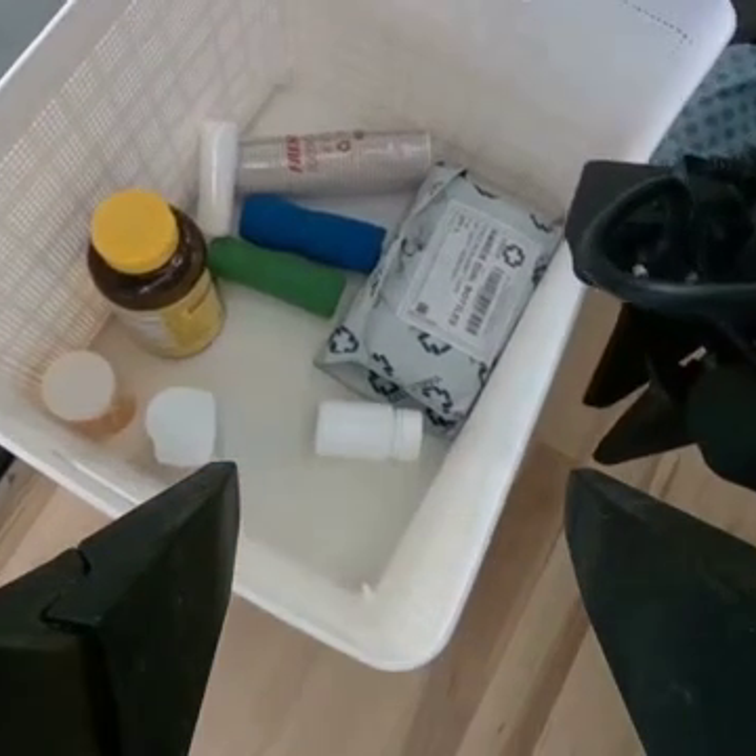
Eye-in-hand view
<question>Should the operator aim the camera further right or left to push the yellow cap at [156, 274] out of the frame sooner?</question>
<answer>right</answer>
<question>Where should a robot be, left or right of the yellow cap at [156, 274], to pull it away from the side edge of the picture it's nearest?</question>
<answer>right</answer>
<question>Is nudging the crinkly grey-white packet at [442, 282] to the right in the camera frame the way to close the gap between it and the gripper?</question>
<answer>no</answer>
